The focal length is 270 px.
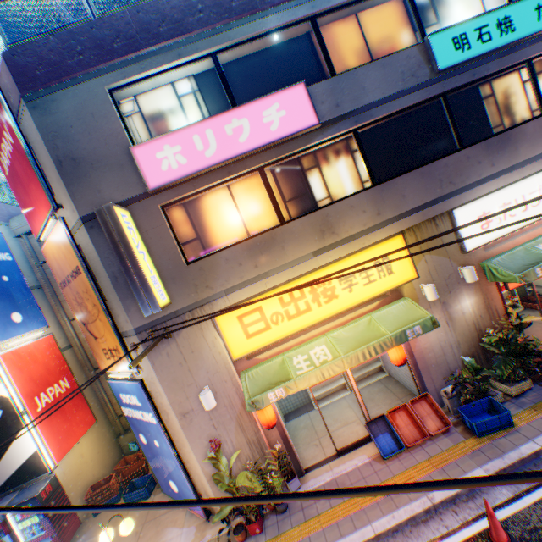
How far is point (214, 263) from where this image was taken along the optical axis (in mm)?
6930

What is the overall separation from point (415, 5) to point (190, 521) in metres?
15.6

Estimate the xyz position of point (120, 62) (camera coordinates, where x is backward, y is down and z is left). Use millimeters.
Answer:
(-6520, -5022, 3616)

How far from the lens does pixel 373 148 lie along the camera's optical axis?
25.8 ft

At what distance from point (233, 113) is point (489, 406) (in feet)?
33.2

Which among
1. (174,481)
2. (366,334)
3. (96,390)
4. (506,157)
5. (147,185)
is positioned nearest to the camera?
(147,185)

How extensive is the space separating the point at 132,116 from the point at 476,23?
9464mm

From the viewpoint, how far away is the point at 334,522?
20.4 ft

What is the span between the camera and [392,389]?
9680mm

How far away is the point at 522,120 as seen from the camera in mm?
8250

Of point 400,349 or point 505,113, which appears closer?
point 400,349

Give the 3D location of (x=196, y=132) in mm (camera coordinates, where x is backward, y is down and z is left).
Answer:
(-6578, -3361, 1819)

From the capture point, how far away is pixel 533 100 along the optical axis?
8.25 meters

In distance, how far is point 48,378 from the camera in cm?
1055

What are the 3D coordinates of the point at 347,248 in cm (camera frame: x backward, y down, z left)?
(-726, -60, -205)

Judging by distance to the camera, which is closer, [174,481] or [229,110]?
[229,110]

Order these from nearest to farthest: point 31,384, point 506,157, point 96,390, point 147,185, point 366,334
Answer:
point 147,185 → point 366,334 → point 506,157 → point 31,384 → point 96,390

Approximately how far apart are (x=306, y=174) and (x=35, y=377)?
12.0 metres

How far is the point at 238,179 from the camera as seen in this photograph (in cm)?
741

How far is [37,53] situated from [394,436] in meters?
13.1

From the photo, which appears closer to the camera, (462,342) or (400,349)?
(400,349)

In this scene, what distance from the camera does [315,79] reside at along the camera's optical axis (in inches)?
299

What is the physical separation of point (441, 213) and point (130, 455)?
601 inches
